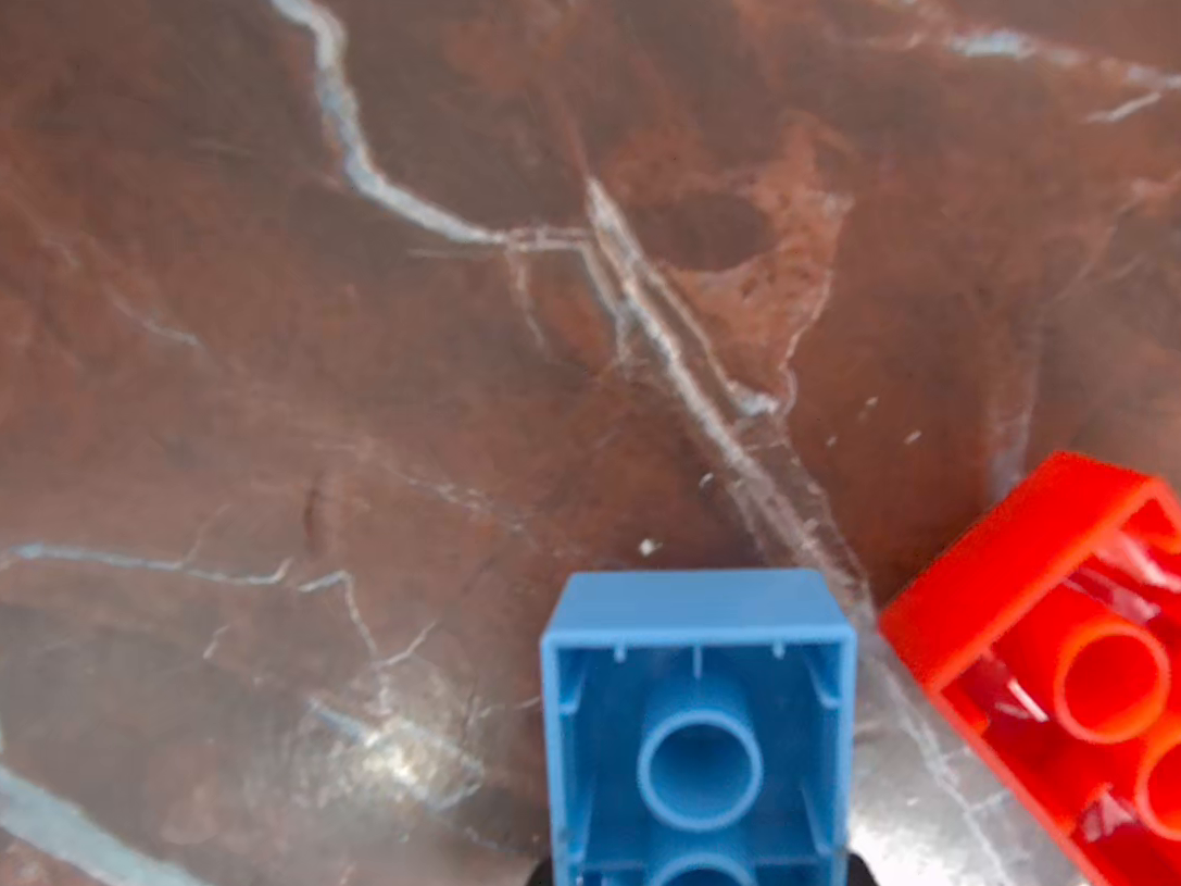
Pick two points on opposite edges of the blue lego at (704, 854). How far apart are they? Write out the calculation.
Physical span ≈ 3.1 cm
Opposite edges: (553, 854), (844, 854)
Span in pixels = 844 − 553 = 291 px
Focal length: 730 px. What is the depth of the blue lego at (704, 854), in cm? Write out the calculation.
Distance from the camera = focal length × physical span / span in pixels = 730 × 3.1 / 291 = 7.8 cm
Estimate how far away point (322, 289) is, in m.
0.09
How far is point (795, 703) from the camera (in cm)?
8.3
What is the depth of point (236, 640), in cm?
9.5
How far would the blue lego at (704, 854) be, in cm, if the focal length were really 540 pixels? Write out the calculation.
Distance from the camera = focal length × physical span / span in pixels = 540 × 3.1 / 291 = 5.8 cm
